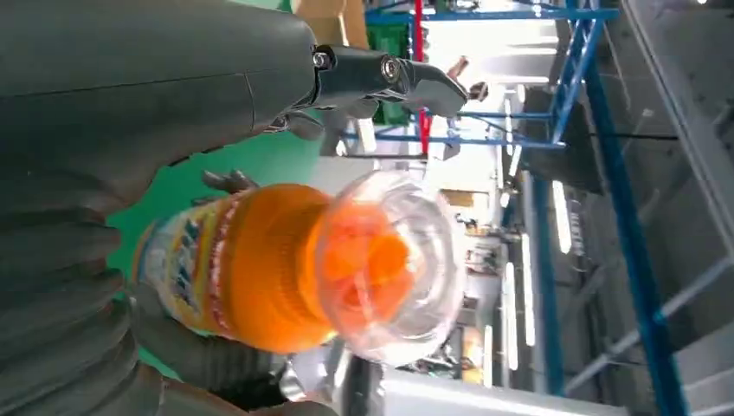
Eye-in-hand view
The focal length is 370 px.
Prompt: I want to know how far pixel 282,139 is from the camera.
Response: Pixel 282,139 has a depth from the camera of 32.9 inches.

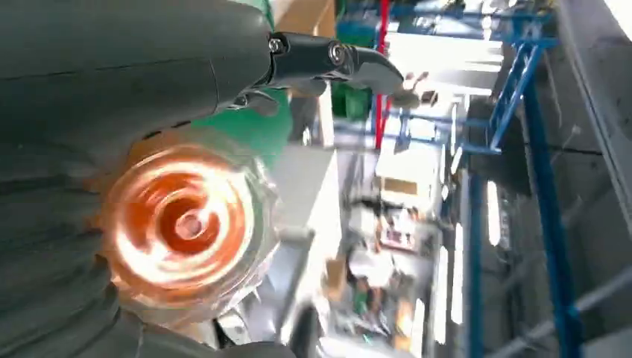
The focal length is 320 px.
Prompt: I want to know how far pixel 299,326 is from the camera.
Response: Pixel 299,326 has a depth from the camera of 63.2 inches.

